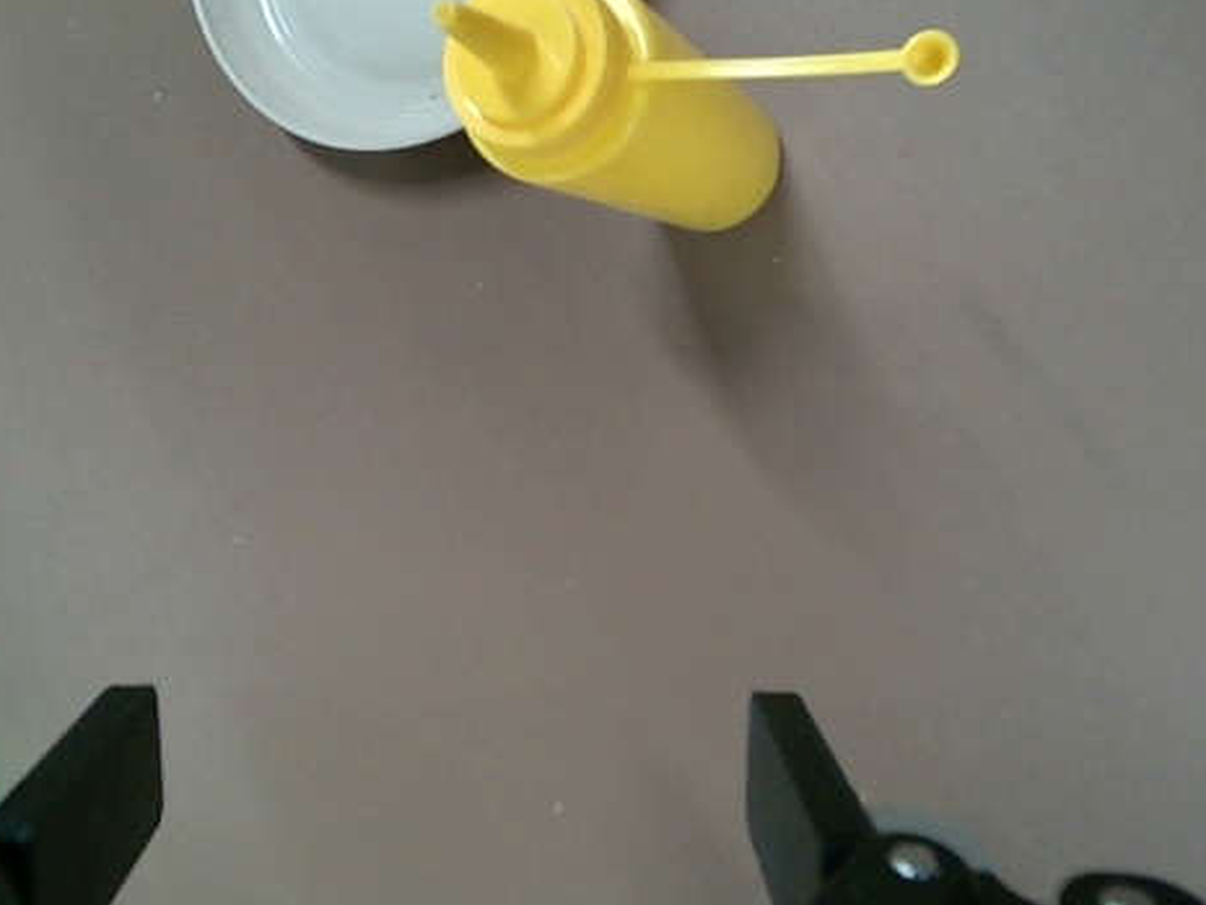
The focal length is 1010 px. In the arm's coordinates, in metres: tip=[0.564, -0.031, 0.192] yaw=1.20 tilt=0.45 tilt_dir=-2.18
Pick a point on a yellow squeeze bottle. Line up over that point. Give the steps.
Yellow squeeze bottle: pixel (579, 92)
Spot straight below the gripper: (740, 514)
Gap right in the image ≈ 0.002 m
Gap up in the image ≈ 0.111 m
Image right, in the arm's axes = (cos(yaw), sin(yaw)) = (cos(1.20), sin(1.20)) = (0.362, 0.932)
Image up, in the arm's axes = (-sin(yaw), cos(yaw)) = (-0.932, 0.362)
Move = gap right × image right + gap up × image up = 0.002 × (0.362, 0.932) + 0.111 × (-0.932, 0.362) = (-0.103, 0.042) m
Goal = tip + move = (0.564, -0.031) + (-0.103, 0.042) = (0.461, 0.011) m
Distance to move = √((-0.103)² + 0.042²) = 0.111 m
Lined up already (within 0.02 m)? 0.111 ≥ 0.02, so no
